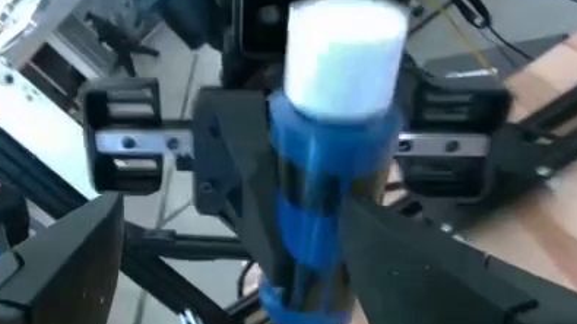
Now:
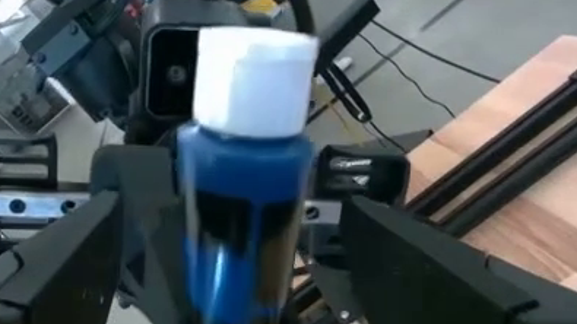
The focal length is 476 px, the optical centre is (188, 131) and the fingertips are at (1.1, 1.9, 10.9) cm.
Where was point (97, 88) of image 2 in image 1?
[191, 18]
